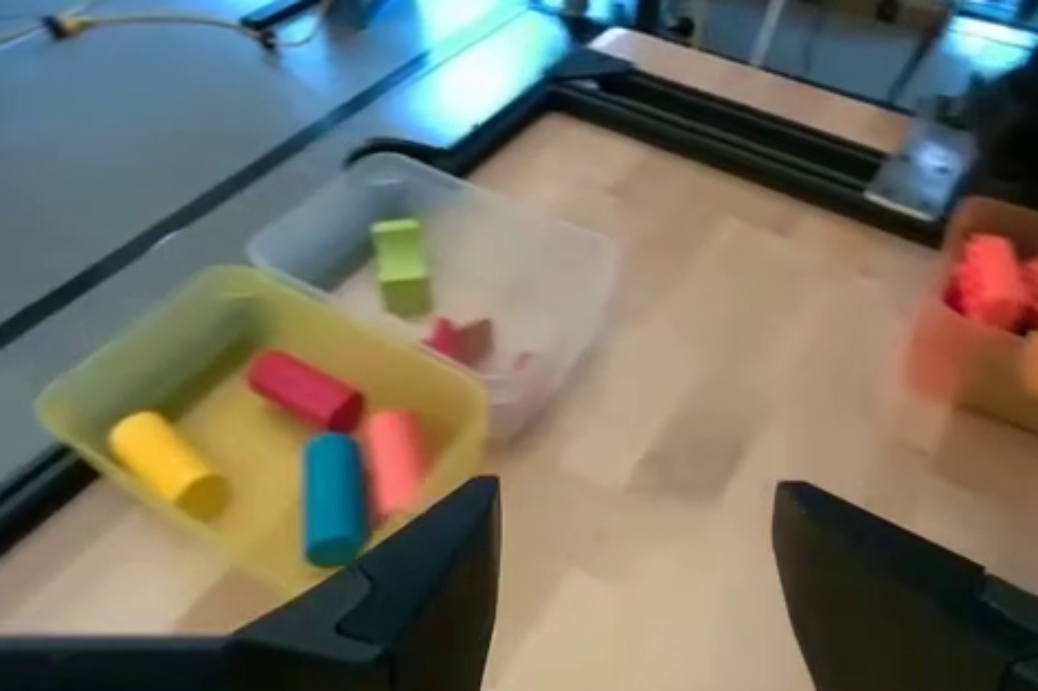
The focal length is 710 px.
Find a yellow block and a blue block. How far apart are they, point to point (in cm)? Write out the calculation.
Yellow block: at (150, 448), depth ~ 35.6 cm
Blue block: at (336, 499), depth ~ 34.7 cm
Difference in the image plane ~ 10.0 cm
Depth difference = 35.6 - 34.7 = 0.9 cm
Straight-line distance = sqrt(difference in the image plane**2 + depth difference**2) = sqrt(10.0**2 + 0.9**2) = 10.0 cm
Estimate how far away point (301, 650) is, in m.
0.057
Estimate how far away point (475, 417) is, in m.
0.335
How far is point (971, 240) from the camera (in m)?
0.448
